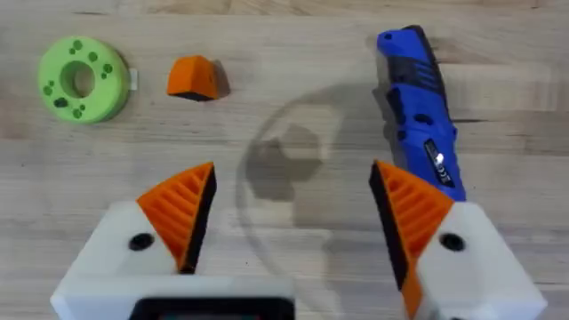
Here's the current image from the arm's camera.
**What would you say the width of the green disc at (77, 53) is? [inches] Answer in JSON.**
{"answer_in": 3.6}

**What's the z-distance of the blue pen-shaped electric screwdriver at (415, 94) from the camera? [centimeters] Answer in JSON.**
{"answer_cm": 30.2}

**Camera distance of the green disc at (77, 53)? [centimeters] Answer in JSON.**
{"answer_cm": 33.0}

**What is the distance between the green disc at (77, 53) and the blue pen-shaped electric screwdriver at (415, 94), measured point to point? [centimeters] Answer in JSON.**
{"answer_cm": 33.6}

